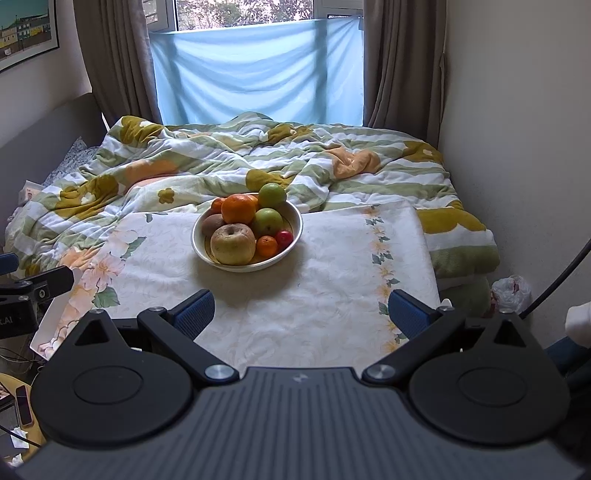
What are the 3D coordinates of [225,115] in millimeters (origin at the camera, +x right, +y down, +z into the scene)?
(-464, -708, 1603)

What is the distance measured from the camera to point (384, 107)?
1.357m

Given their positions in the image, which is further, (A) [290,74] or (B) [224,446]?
(A) [290,74]

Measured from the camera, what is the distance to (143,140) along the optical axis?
106.6 cm

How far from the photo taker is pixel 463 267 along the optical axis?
580 mm

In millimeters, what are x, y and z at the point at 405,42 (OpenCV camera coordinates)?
(545, -944, 1099)

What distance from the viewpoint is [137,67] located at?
3.937 feet

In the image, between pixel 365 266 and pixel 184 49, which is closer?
pixel 365 266

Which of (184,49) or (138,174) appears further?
(184,49)

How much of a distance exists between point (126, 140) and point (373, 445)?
4.635 feet

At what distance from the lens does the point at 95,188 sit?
938mm

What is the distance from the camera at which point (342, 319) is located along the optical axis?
0.367 meters

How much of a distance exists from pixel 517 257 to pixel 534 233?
0.119 meters

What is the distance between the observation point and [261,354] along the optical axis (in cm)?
32.9

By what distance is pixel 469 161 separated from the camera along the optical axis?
101.3 cm

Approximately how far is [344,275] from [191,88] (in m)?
1.609

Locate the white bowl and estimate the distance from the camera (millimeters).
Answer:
(246, 268), 402 millimeters

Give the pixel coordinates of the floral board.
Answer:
(332,281)

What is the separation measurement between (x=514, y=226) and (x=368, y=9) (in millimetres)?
1178
